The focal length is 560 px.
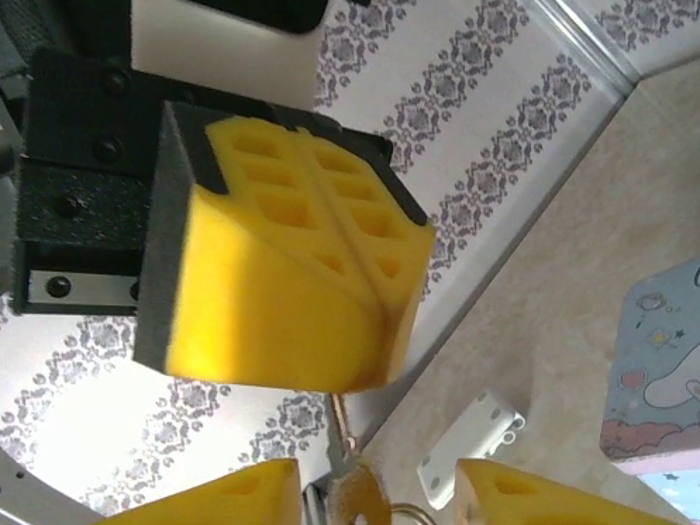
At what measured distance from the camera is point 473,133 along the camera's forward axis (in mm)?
770

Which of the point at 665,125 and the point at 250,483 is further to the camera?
the point at 665,125

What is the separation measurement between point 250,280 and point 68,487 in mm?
756

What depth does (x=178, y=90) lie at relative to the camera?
0.137 m

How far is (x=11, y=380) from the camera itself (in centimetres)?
68.1

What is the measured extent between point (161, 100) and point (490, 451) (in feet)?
1.349

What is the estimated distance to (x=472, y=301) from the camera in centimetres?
76.0

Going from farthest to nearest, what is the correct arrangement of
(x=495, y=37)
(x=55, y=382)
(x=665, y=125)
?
(x=495, y=37) > (x=55, y=382) > (x=665, y=125)

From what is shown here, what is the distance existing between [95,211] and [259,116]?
0.047m

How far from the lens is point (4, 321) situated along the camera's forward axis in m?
0.674

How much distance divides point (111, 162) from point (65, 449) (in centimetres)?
68.7

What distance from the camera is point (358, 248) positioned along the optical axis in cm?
9.8

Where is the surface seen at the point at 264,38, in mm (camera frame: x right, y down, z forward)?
(-21, -56, 141)

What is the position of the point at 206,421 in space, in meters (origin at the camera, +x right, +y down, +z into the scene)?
(-0.188, 0.210, 0.731)

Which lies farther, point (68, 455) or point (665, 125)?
point (68, 455)

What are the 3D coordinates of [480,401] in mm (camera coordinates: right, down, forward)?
(119, 126, 494)

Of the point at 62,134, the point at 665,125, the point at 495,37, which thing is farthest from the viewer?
the point at 495,37

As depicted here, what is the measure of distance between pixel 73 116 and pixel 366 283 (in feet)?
0.282

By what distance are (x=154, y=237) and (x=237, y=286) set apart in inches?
1.42

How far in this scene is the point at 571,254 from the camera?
0.597m

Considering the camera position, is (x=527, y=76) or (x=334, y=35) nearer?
(x=334, y=35)

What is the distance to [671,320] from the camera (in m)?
0.298

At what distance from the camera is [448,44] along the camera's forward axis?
753 millimetres
